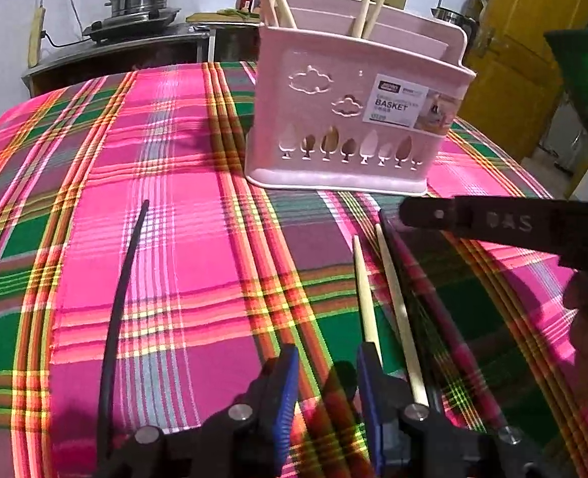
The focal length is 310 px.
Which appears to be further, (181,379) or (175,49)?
(175,49)

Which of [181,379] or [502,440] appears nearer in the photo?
[502,440]

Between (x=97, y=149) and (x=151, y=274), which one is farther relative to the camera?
(x=97, y=149)

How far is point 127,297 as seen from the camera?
0.140 metres

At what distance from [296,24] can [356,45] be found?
55mm

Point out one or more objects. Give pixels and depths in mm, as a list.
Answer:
- dark chopstick [394,247]: 188 mm
- black chopstick [120,299]: 138 mm
- pink basket [355,126]: 194 mm
- plaid-covered worktop [169,238]: 170 mm

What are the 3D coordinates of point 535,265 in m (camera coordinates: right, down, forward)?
(0.197, 0.017, 0.199)

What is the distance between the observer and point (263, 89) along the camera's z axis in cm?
17.5

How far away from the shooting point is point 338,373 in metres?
0.127

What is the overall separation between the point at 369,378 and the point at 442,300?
0.096 m

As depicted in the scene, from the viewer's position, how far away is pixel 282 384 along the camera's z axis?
8.9cm

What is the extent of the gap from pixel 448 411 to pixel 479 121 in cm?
171.8

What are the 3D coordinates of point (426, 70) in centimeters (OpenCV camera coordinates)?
(8.0, -10.9, 16.3)

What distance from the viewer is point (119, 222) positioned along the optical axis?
17.5 centimetres

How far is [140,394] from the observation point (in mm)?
108

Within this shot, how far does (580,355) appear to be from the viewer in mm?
91

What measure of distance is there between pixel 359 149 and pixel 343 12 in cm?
12.8

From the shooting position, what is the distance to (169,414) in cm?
10.4
